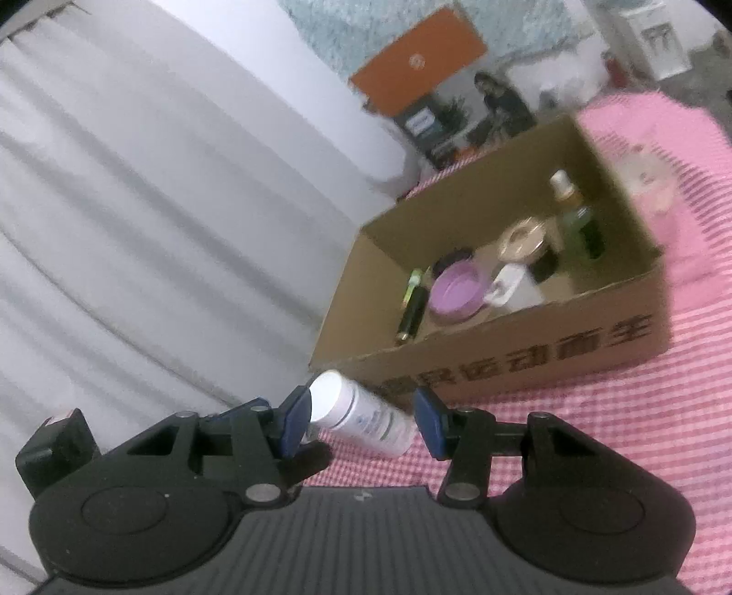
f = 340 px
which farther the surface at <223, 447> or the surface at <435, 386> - The surface at <435, 386>
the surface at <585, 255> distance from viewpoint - 269 millimeters
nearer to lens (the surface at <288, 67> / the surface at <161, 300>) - The surface at <161, 300>
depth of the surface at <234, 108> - 1247 millimeters
